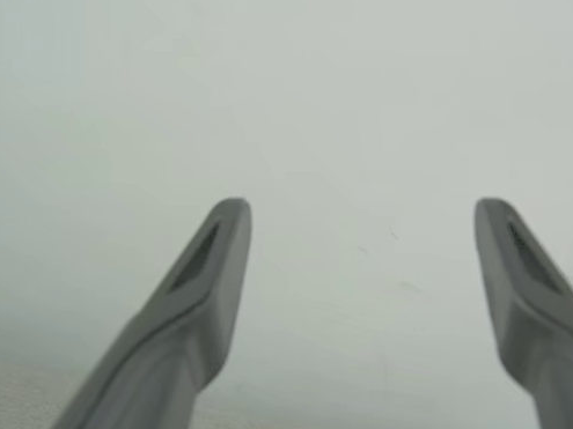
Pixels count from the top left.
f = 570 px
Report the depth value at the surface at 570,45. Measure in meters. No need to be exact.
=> About 0.47 meters.
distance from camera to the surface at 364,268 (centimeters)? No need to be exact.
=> Around 56 centimeters.
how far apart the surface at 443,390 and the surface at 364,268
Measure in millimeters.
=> approx 161 millimeters
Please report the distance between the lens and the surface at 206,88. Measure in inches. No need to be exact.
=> It's roughly 21 inches from the lens.
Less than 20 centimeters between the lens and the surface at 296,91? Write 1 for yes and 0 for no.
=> 0
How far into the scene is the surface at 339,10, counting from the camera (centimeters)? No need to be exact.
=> 49 centimeters, roughly.
